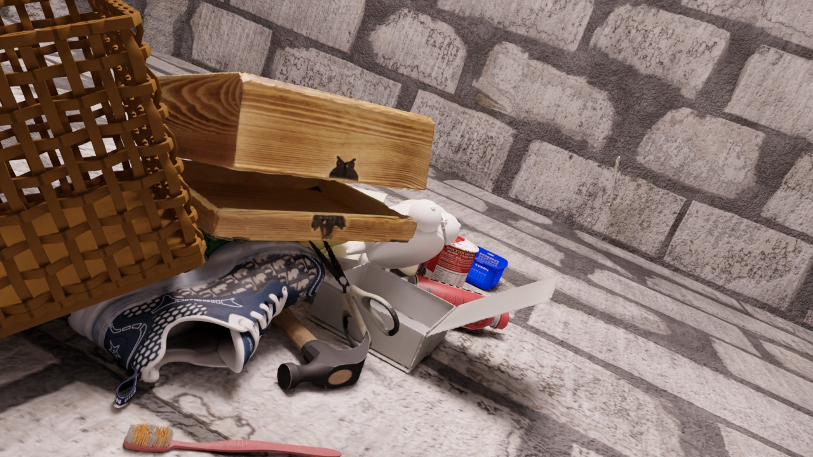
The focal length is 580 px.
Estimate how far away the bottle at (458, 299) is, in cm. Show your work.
Opposite edges: (408, 280), (509, 314)
Actual size across the line of sight ≈ 17.3 cm
Size in pixels = √((509 − 408)² + (314 − 280)²) = 107 px
Depth = focal length × actual size ÷ size in pixels = 580 × 17.3 ÷ 107 = 93.8 cm
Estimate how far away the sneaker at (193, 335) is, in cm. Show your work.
Opposite edges: (118, 360), (324, 265)
Actual size across the line of sight ≈ 23.1 cm
Size in pixels = √((324 − 118)² + (360 − 265)²) = 227 px
Depth = focal length × actual size ÷ size in pixels = 580 × 23.1 ÷ 227 = 59.0 cm
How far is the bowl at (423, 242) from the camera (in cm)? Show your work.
Opposite edges: (410, 199), (410, 274)
Actual size across the line of sight ≈ 14.0 cm
Size in pixels = 274 − 199 = 75 px
Depth = focal length × actual size ÷ size in pixels = 580 × 14.0 ÷ 75 = 108.3 cm
